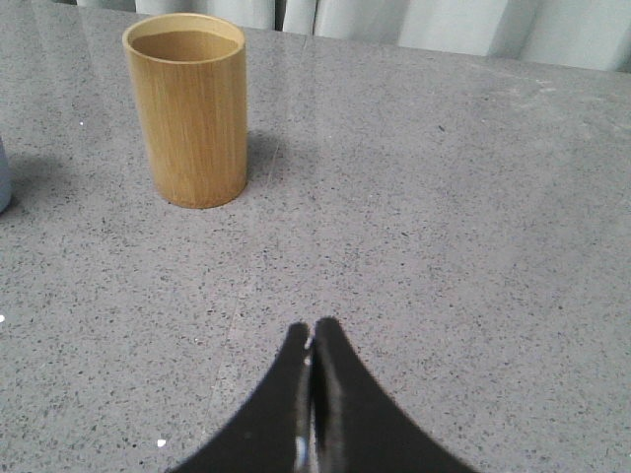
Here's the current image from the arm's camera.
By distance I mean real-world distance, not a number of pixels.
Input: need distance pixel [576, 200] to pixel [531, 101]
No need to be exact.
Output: 177 mm
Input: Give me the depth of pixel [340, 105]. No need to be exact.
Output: 541 mm
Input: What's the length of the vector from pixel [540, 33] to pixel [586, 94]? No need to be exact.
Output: 119 mm
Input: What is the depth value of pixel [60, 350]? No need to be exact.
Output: 304 mm
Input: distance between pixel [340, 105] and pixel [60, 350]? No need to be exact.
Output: 368 mm
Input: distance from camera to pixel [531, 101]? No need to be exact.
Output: 579 mm
